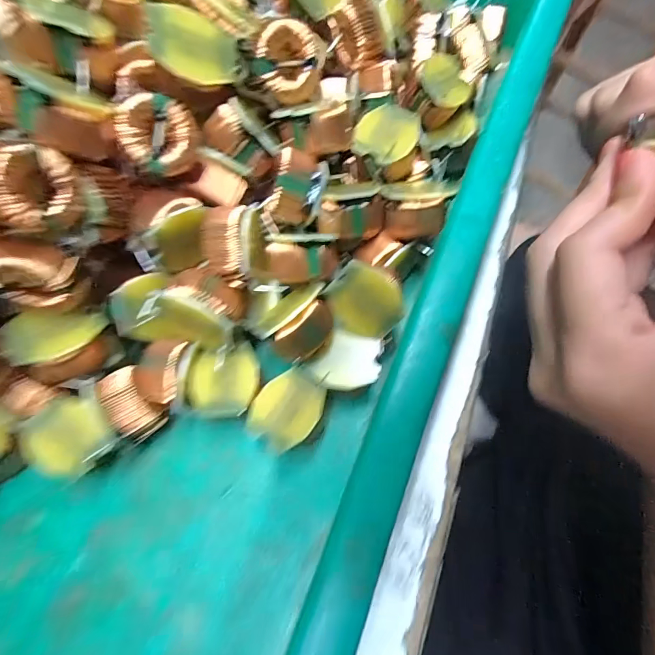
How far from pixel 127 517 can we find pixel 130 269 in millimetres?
105

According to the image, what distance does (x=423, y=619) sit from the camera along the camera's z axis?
0.141 m

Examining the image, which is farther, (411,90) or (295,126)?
(411,90)

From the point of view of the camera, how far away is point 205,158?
16.9cm

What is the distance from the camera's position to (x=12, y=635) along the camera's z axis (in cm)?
14.5

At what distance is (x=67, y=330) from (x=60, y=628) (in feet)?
0.363

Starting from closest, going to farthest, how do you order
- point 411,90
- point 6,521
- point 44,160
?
point 44,160 → point 6,521 → point 411,90

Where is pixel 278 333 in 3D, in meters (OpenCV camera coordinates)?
(-0.018, 0.003, 0.155)

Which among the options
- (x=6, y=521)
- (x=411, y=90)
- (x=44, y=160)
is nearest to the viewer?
(x=44, y=160)

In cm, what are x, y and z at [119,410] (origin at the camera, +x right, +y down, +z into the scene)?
(-7.9, 3.2, 15.7)

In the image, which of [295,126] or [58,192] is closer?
[58,192]

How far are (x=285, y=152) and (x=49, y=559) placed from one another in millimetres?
186

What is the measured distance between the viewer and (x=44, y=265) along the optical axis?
0.148 m

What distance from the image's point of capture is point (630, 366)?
11.0 centimetres

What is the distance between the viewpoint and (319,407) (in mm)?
158

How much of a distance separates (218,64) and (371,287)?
102 mm

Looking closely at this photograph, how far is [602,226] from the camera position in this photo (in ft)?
0.409

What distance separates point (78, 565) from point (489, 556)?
0.266m

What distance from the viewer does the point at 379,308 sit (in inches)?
6.44

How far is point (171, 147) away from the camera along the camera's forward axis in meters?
0.157

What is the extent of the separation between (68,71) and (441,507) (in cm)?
21.6

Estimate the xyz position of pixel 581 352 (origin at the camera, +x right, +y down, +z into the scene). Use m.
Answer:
(0.076, 0.008, 0.116)
